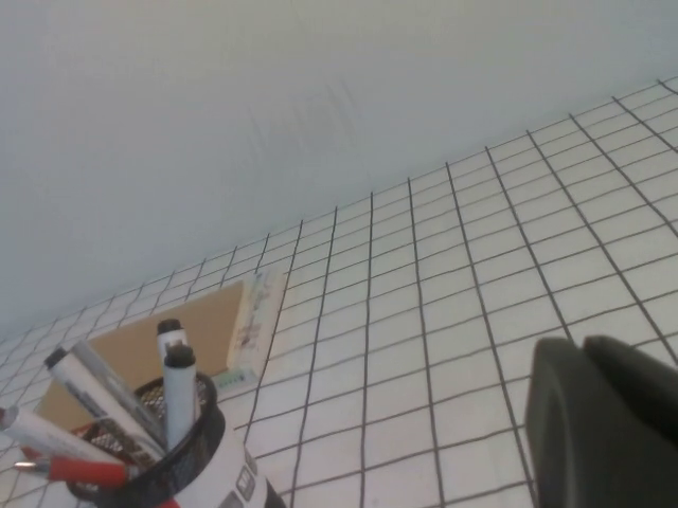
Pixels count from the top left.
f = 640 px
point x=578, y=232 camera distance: 51.2 centimetres.
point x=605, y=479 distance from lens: 7.0 centimetres.
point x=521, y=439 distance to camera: 36.1 centimetres.
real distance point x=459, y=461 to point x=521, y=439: 3.7 centimetres.
